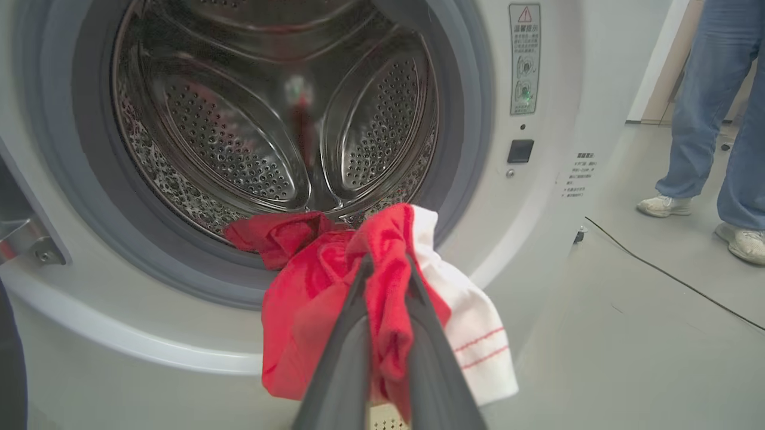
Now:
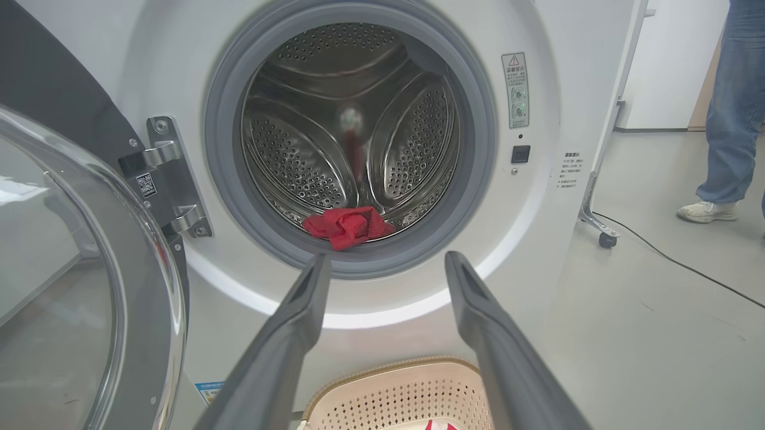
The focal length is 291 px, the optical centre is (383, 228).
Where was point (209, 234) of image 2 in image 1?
[61, 261]
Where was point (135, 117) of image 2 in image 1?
out of view
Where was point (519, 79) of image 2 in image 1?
[530, 43]
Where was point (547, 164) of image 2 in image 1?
[553, 166]
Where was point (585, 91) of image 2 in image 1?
[613, 68]
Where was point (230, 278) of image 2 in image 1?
[108, 320]
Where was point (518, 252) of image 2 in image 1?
[504, 274]
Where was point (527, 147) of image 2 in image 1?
[529, 142]
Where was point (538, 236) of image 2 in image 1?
[530, 255]
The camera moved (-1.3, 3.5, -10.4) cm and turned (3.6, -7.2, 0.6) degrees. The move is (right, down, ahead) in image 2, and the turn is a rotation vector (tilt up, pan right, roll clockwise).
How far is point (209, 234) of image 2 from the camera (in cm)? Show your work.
In image 1: (61, 261)
Lens distortion: too large to triangulate
Depth ≈ 34.7 cm
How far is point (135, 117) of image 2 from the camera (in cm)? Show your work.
In image 1: out of view, so can't triangulate
Depth ≈ 27.2 cm
